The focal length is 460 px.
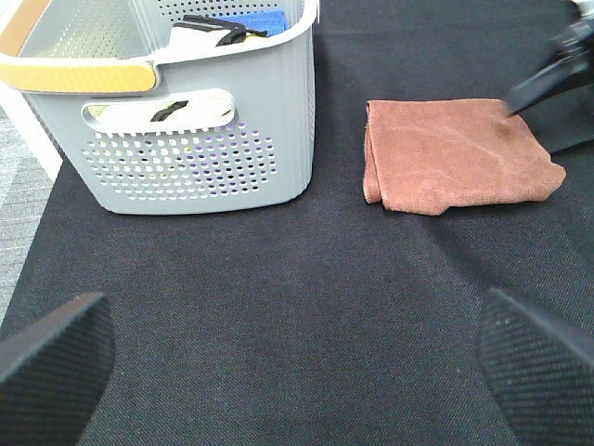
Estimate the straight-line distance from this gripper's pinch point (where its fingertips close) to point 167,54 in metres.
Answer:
0.233

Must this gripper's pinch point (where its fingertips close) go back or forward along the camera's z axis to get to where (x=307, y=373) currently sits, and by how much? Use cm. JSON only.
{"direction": "forward", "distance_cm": 21.2}

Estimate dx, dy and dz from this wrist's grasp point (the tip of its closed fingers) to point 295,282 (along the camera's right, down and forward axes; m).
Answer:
(0.000, 0.034, 0.259)

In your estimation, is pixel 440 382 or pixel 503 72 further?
pixel 503 72

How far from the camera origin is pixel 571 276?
36.5cm

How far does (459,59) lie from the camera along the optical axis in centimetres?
55.8

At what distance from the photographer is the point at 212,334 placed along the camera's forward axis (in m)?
0.357

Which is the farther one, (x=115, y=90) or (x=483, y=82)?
(x=483, y=82)

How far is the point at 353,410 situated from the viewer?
31.4 cm

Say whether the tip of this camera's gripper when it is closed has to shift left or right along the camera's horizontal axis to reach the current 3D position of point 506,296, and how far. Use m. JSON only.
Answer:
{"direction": "right", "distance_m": 0.052}

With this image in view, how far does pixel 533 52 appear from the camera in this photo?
55.4 cm

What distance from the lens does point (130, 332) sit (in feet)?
1.199

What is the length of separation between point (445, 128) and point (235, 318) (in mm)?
276

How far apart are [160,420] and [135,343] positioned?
0.212 ft

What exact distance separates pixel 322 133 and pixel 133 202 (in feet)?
0.680

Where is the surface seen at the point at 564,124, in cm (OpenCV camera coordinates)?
(27.2, -7.8, 46.7)

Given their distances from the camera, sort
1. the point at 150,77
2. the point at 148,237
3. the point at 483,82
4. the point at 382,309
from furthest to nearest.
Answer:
the point at 483,82
the point at 148,237
the point at 382,309
the point at 150,77

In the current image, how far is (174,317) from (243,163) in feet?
0.447

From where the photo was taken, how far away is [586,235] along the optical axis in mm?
387

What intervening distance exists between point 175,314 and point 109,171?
0.131 metres

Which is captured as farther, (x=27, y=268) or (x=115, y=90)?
(x=27, y=268)

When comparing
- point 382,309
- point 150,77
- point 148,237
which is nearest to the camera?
point 150,77

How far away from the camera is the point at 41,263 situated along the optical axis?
0.417 m

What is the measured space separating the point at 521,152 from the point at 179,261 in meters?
0.330

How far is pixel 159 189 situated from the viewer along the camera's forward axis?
15.84 inches

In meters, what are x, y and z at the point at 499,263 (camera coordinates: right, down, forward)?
(0.167, 0.050, 0.377)

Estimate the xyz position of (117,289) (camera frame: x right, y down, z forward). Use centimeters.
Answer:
(-15.1, 7.4, 39.2)
